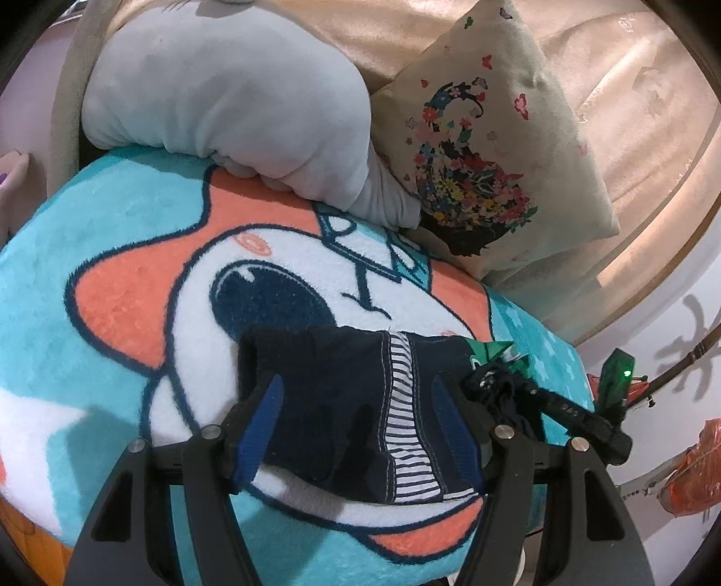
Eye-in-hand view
Which of the two, the surface at [166, 140] or the surface at [208, 501], is further from the camera?
Answer: It would be the surface at [166, 140].
Under 90 mm from the camera, the surface at [197, 295]?
Answer: No.
The surface at [158, 437] is how far from the camera?
Answer: It's roughly 110 mm from the lens.
Straight-line distance, the surface at [158, 437] to the surface at [197, 295]?
Answer: It's about 102 mm.
Say whether the surface at [203, 235] is located less than 80 mm from the camera that shot this.
Answer: No.
what depth is the surface at [283, 487] at
Answer: Estimated at 134 mm.
How far away does the surface at [224, 274] sit from the point where this was shot?
Answer: The surface at [224, 274] sits about 197 mm away.
